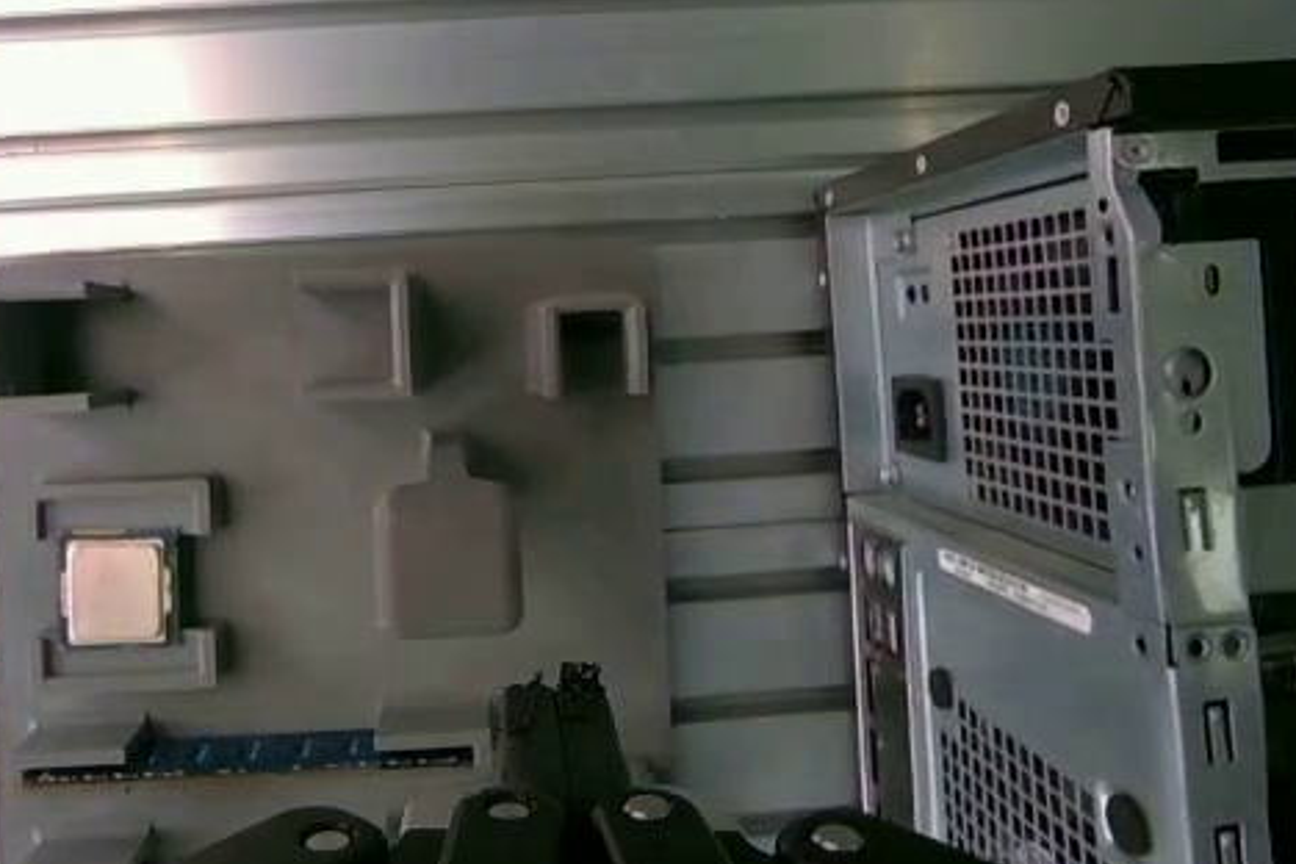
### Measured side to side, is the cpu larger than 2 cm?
Yep.

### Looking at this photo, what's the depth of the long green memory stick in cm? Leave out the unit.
33.8

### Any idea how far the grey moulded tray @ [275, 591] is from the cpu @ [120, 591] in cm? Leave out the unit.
4.8

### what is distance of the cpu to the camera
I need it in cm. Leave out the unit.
33.8

